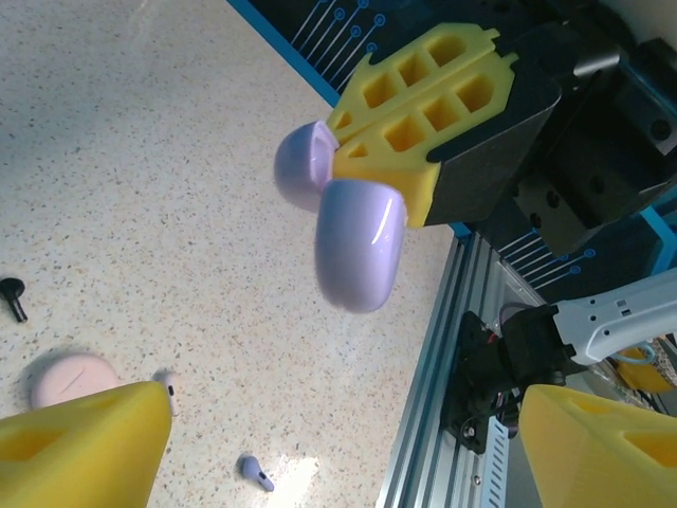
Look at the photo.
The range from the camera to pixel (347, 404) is 413 millimetres.
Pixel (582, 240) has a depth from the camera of 145 millimetres.
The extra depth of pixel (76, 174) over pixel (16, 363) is 88 millimetres.
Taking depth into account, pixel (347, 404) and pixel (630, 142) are 354 millimetres apart.
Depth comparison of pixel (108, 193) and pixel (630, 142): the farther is pixel (108, 193).
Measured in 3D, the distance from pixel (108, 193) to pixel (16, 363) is 160 millimetres.
